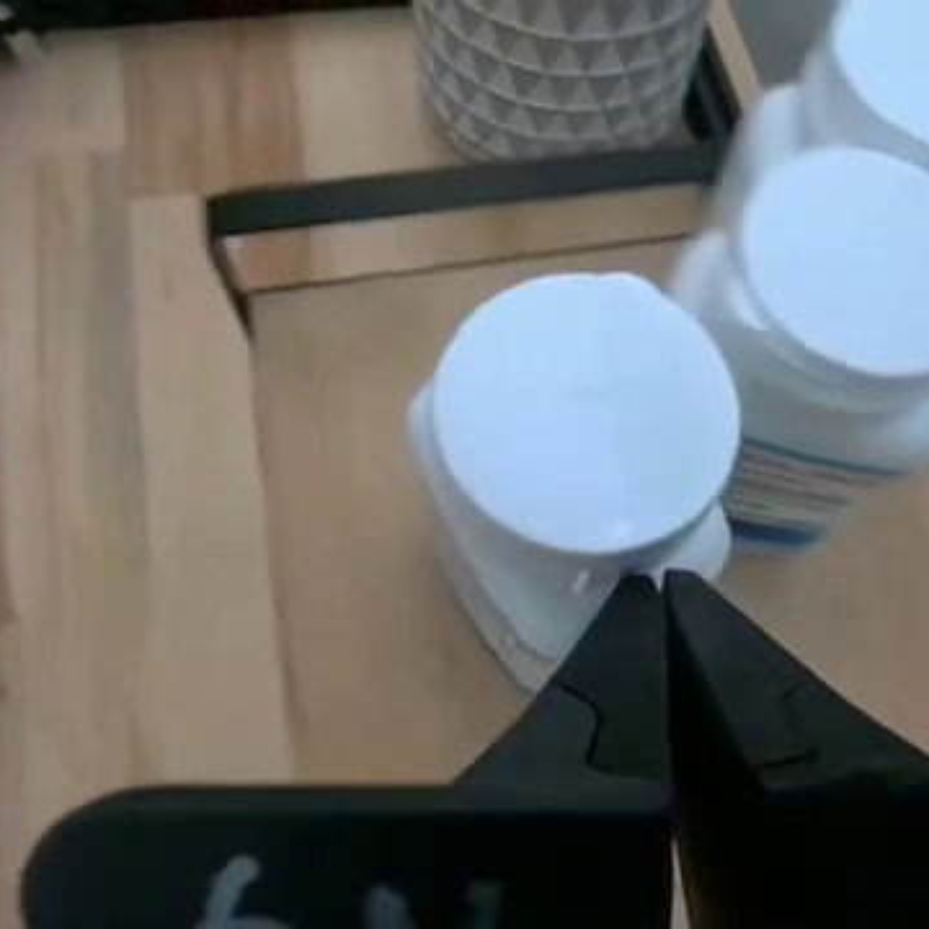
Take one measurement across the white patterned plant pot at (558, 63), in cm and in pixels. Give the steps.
Physical size ≈ 11.9 cm
Edge pixels: (424, 81), (690, 81)
Apparent size = 690 − 424 = 266 px
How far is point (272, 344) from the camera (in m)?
0.194
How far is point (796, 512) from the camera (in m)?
0.156
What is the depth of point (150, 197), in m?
0.376
